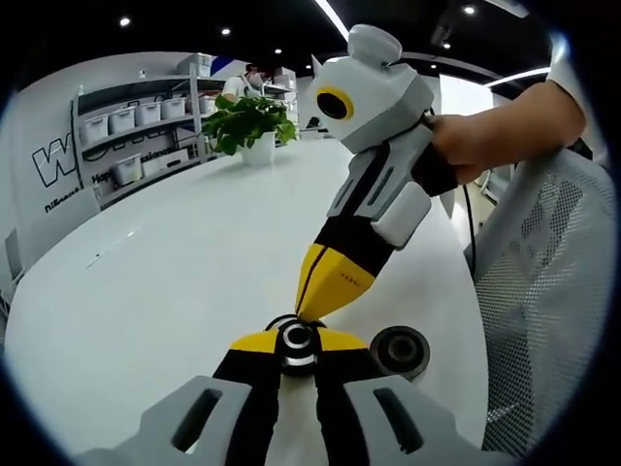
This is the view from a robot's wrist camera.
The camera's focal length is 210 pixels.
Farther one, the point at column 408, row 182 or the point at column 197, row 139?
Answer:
point at column 197, row 139
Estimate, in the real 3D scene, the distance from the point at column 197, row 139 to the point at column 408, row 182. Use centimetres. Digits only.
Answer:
268.8
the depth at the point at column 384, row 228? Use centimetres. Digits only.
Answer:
9.4
